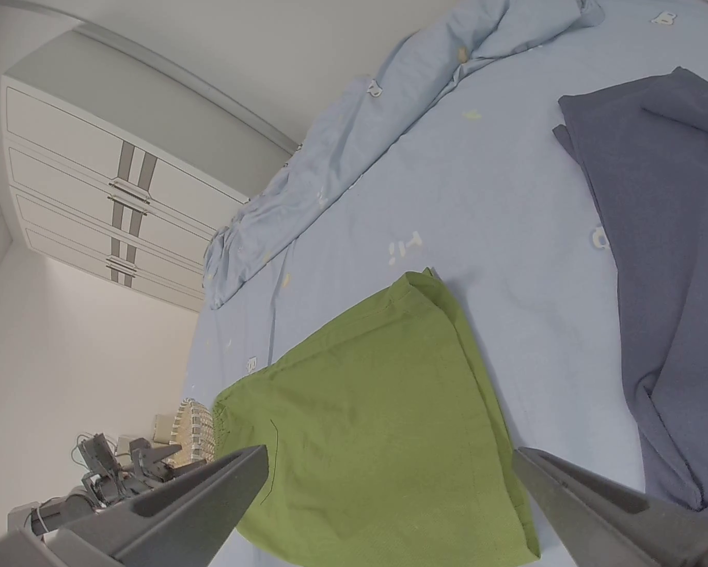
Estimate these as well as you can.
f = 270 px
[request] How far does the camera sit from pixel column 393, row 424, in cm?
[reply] 21.8 cm
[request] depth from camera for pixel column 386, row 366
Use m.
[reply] 0.251 m
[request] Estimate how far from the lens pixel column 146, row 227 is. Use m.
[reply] 1.373 m
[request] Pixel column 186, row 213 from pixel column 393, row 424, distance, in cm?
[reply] 151.5 cm
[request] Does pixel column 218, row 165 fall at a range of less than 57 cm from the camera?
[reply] no
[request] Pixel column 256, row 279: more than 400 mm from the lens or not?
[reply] yes
